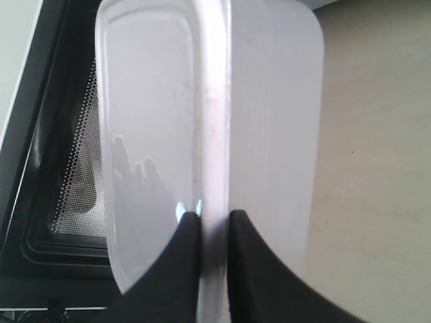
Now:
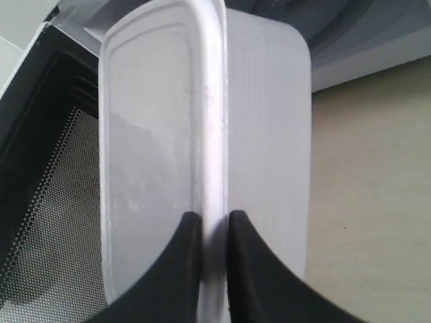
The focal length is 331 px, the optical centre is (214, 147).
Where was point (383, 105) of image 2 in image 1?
[410, 14]
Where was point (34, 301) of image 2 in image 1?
[88, 211]
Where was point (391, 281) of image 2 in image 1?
[380, 208]
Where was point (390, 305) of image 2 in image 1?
[375, 229]
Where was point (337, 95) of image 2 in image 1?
[365, 0]
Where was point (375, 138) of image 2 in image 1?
[394, 56]
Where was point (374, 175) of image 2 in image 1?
[385, 101]
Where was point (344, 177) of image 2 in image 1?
[356, 101]
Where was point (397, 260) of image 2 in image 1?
[389, 189]
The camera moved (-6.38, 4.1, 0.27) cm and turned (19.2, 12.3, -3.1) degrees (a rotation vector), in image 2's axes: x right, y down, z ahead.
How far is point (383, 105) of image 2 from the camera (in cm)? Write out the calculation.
Same point in image 1: (410, 14)
Lens distortion: small
Without the rotation = (410, 14) rotated by (-19.2, -12.3, 3.1) degrees = (317, 145)
Disparity in x = 317 - 383 = -66 px
Pixels from centre = 317 - 214 = 103 px
Depth = (focal length · move right - pixels from centre · move ahead) / disparity = (331 · (-6.38) - 103 · 0.27) / (-66) = (-2111.78 - 27.81) / (-66) = -2139.59 / (-66) = 32.4 cm
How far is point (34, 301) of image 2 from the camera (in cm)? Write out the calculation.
Same point in image 1: (88, 211)
Lens distortion: small
Without the rotation = (88, 211) rotated by (-19.2, -12.3, 3.1) degrees = (-37, 346)
Disparity in x = -37 - 34 = -71 px
Pixels from centre = -37 - 214 = -251 px
Depth = (focal length · move right - pixels from centre · move ahead) / disparity = (331 · (-6.38) - (-251) · 0.27) / (-71) = (-2111.78 - (-67.77)) / (-71) = -2044.01 / (-71) = 28.8 cm
